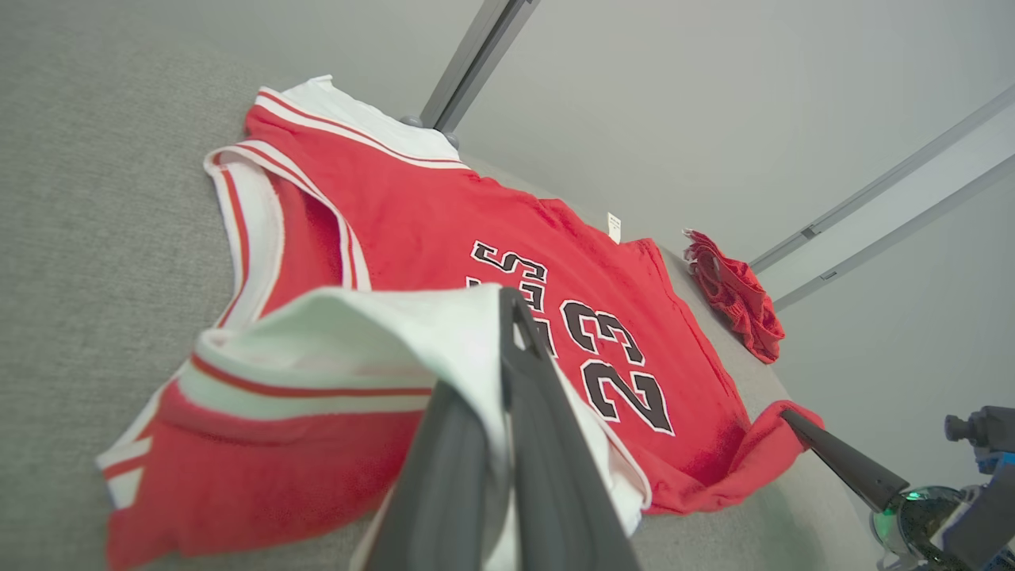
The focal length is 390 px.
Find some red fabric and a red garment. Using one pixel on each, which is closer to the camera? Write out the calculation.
Red fabric: pixel (724, 276), depth ≈ 51.2 cm
Red garment: pixel (358, 208), depth ≈ 22.8 cm
Compare the depths: 22.8 < 51.2
Answer: red garment
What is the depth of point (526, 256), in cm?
30.7
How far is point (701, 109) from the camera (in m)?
0.742
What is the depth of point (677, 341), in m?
0.373
